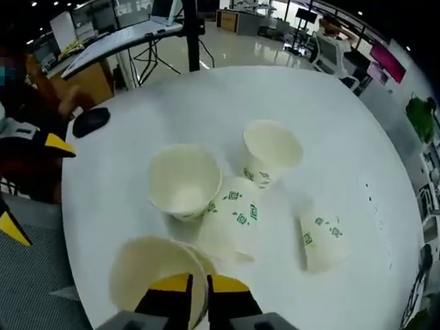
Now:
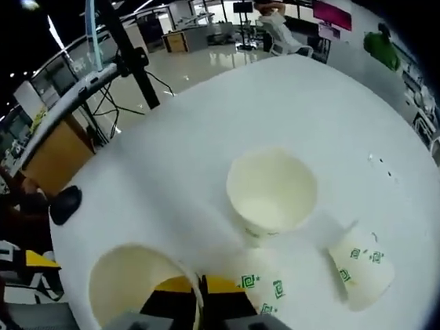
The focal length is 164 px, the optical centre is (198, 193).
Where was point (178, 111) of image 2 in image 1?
[215, 80]
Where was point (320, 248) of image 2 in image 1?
[293, 214]
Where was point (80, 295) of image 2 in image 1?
[78, 200]
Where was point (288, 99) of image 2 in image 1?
[307, 106]
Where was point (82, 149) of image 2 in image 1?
[104, 88]
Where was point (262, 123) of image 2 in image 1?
[279, 114]
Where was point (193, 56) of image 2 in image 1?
[239, 39]
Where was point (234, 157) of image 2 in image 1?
[248, 128]
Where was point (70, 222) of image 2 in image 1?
[90, 137]
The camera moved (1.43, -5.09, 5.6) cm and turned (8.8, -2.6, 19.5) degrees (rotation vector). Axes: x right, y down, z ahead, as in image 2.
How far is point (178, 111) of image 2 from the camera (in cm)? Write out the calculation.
Same point in image 1: (215, 80)
Lens distortion: too large to triangulate
Depth by eye ≈ 32.7 cm
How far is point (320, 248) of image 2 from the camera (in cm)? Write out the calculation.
Same point in image 1: (293, 214)
Lens distortion: too large to triangulate
Depth by eye ≈ 14.8 cm
